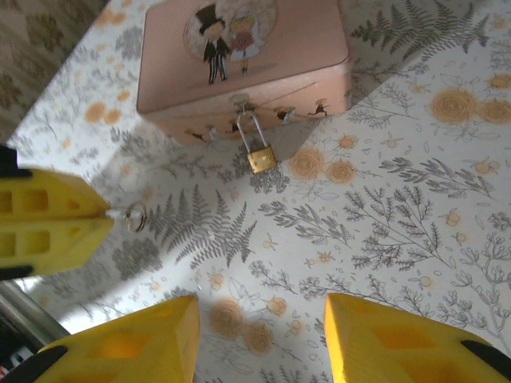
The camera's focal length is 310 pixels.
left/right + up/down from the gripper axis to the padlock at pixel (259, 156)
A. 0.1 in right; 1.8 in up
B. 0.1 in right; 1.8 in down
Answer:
B
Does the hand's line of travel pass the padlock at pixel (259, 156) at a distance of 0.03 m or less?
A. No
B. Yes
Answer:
A
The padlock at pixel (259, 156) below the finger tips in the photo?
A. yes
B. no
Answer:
B
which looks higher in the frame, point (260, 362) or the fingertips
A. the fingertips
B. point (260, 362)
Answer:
A
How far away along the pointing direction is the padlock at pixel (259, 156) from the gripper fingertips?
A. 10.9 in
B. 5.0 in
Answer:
A
